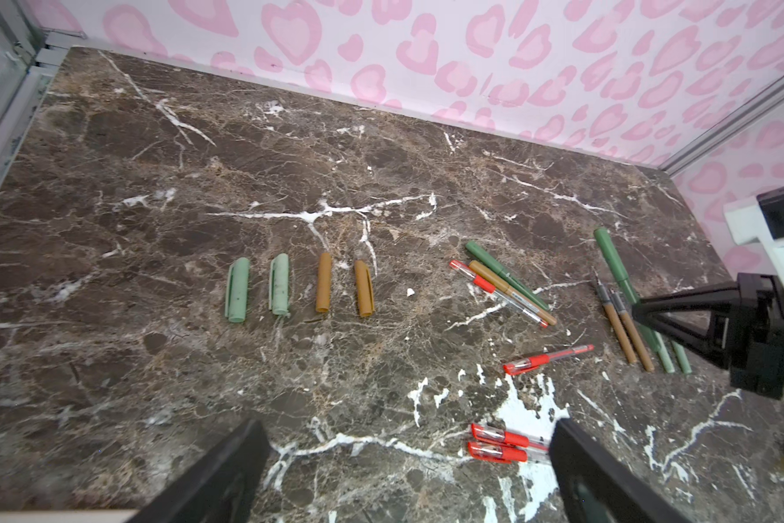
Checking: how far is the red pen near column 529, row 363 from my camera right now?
Close to 353 mm.
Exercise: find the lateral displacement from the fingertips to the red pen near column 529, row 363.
Maybe 146 mm to the right.
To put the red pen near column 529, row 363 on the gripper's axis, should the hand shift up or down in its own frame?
It's down.
